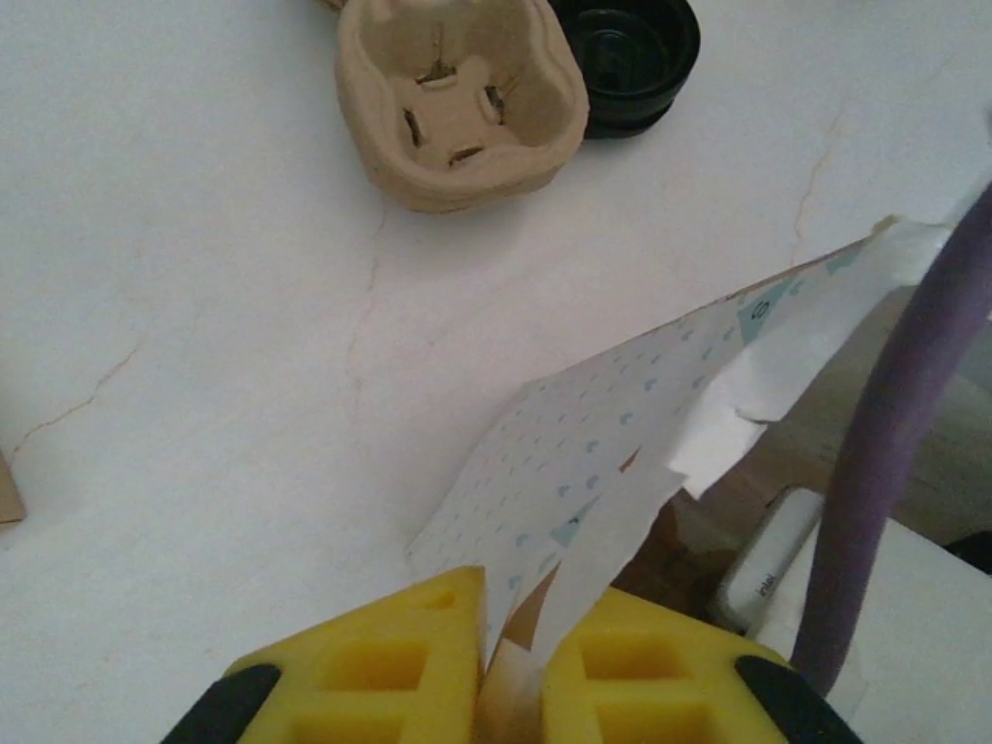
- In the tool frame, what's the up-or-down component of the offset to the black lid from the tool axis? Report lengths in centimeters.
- up 8.9cm
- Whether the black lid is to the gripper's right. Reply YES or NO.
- YES
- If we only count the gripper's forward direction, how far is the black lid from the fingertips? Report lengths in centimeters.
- approximately 32.3cm
